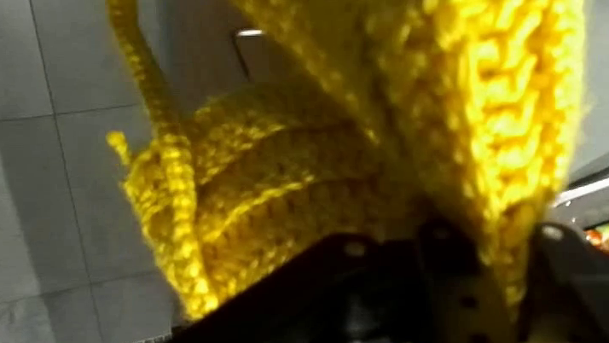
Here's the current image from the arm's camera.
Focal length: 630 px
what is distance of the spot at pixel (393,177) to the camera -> 151 millimeters
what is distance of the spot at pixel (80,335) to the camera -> 1826 millimeters
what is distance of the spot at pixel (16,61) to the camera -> 1177 millimeters
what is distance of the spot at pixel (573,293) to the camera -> 99 millimeters
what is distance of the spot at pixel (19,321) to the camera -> 1702 millimeters
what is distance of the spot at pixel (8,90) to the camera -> 1216 millimeters
